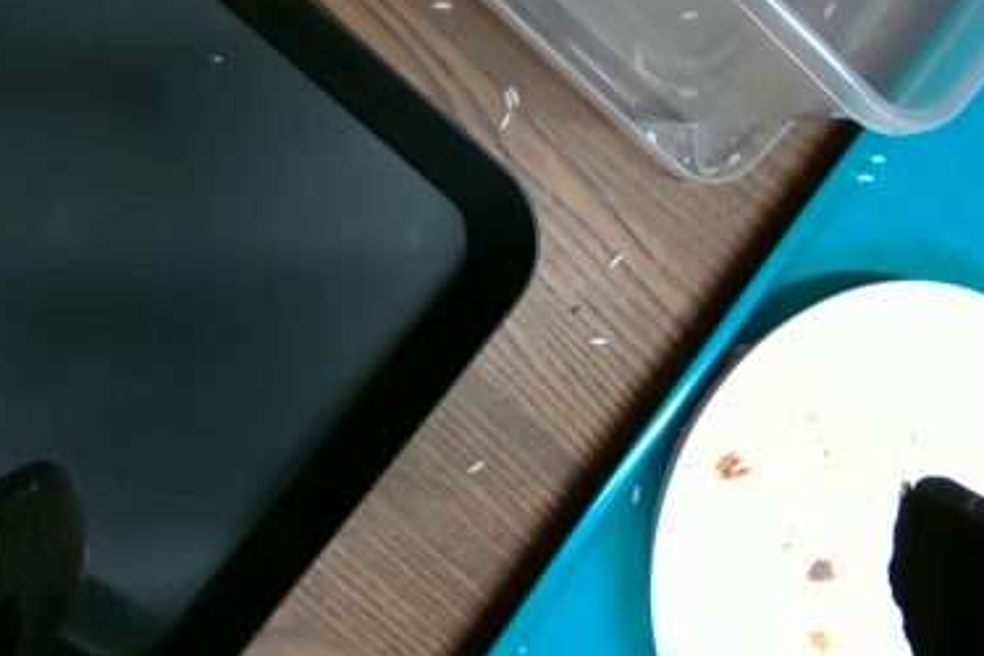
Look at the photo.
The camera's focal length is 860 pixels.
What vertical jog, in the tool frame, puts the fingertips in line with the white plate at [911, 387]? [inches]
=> 4.6 in down
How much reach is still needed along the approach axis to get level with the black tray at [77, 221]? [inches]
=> 5.6 in
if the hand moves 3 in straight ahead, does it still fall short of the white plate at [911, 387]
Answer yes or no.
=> yes
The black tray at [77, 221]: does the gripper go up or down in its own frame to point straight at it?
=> down
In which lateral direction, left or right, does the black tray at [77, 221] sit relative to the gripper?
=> left
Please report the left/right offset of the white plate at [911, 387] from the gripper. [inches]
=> 5.9 in right
